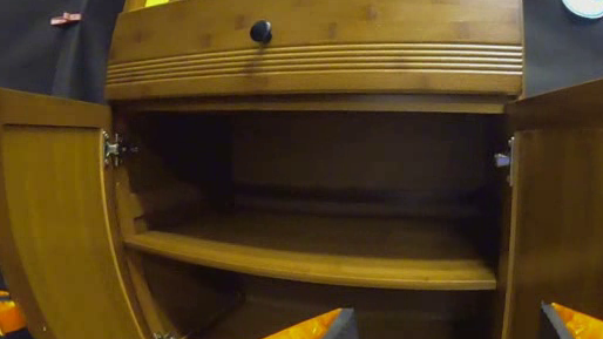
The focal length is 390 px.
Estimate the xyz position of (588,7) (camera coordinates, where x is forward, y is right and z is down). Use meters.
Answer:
(0.725, 0.762, -0.528)

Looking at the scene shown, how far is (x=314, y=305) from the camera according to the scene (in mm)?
824

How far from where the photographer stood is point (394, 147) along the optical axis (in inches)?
29.26

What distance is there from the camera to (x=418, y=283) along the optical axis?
399mm

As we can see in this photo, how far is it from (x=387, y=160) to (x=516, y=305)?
46.5 centimetres

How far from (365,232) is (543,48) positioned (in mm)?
720

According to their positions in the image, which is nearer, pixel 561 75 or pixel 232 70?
pixel 232 70

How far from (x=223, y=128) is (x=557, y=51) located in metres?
0.87

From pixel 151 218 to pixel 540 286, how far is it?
56.5 cm

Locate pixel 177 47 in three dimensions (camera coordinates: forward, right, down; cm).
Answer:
(44.2, -17.0, -16.4)

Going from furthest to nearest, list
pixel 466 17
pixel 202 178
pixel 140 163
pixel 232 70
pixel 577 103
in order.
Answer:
pixel 202 178, pixel 140 163, pixel 232 70, pixel 466 17, pixel 577 103

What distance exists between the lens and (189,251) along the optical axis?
1.682ft

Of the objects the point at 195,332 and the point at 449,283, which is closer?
the point at 449,283

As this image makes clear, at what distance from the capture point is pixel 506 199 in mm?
351

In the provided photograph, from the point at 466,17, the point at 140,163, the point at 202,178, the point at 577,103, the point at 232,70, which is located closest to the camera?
the point at 577,103

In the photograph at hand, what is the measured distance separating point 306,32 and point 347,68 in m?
0.07

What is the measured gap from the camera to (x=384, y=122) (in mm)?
746

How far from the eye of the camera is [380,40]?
36.0 centimetres

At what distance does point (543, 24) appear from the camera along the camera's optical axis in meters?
0.77

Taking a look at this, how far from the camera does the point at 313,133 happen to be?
2.589ft

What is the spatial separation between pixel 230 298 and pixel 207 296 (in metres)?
0.10

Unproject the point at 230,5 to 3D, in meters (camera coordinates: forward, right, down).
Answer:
(0.420, -0.103, -0.219)

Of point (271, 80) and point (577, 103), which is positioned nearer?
point (577, 103)
